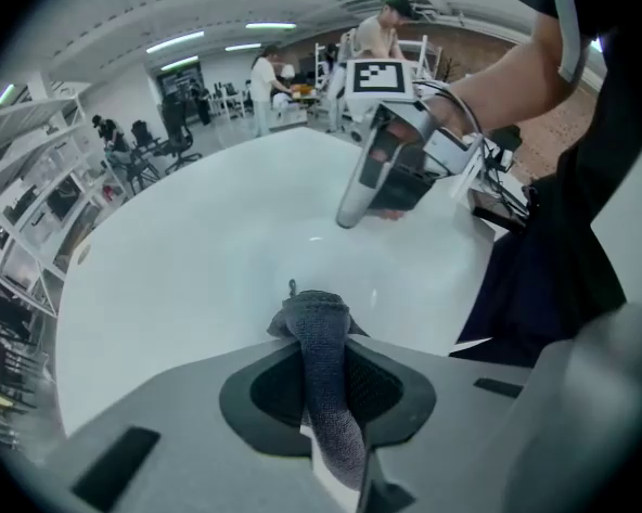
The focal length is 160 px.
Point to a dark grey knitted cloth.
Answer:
[318,315]

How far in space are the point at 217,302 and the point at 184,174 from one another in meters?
0.373

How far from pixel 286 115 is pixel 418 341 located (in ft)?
13.884

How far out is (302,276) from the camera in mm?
181

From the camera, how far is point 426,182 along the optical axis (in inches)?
7.05

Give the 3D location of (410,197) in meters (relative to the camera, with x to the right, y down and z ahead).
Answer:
(0.114, -0.075, 0.188)

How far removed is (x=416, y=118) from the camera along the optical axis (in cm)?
11.7

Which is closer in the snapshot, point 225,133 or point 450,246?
point 450,246

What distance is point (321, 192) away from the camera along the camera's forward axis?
0.897ft

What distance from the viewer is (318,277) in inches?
7.12

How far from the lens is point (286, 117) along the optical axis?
2.873 m

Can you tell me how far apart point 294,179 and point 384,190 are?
184 millimetres

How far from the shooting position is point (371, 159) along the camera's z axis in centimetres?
14.9

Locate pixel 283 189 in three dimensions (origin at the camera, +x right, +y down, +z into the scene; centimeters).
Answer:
(-6.7, -12.1, 27.5)

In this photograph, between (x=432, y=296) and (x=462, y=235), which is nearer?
(x=432, y=296)

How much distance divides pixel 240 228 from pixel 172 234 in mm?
121

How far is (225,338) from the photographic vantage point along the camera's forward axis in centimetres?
13.9

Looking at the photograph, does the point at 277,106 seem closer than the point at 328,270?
No
